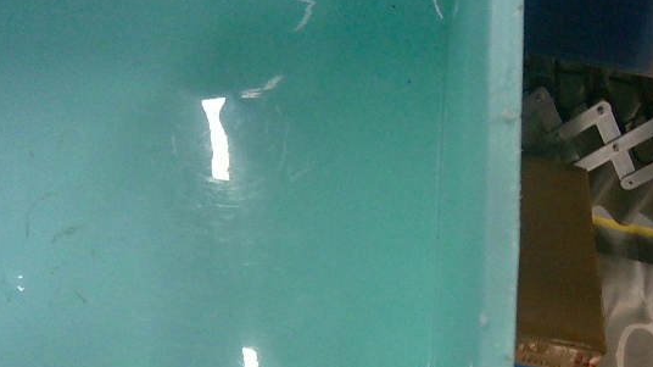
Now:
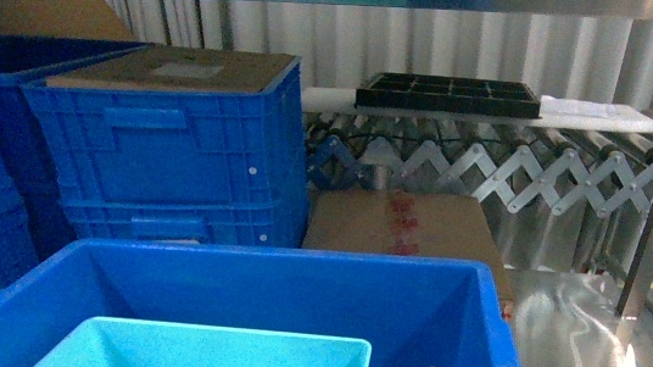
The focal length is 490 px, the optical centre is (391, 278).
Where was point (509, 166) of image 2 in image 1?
[638, 135]
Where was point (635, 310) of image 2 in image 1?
out of view
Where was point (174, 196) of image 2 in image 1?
hidden
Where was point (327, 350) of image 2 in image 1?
out of view
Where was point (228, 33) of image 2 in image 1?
out of view
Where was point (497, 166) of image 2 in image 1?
[622, 132]
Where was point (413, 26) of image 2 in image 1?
out of view
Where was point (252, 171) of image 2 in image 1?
hidden
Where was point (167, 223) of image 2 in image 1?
hidden
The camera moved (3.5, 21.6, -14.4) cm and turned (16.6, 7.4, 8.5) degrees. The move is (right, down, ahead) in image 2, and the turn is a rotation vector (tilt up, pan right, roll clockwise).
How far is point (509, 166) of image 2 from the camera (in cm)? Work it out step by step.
Same point in image 1: (638, 135)
Lens distortion: small
Without the rotation = (638, 135) rotated by (-16.6, -7.4, -8.5) degrees = (542, 257)
Parallax in y = 257 - 166 = 91 px
Pixels from centre = 257 - 278 = -21 px
Depth = (focal length · move down - pixels from centre · move ahead) / parallax = (490 · 21.6 - (-21) · (-14.4)) / 91 = (10584 - 302.4) / 91 = 10281.6 / 91 = 113.0 cm
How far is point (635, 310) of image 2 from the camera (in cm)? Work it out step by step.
Same point in image 1: out of view, so can't triangulate
Depth ≈ 104.1 cm
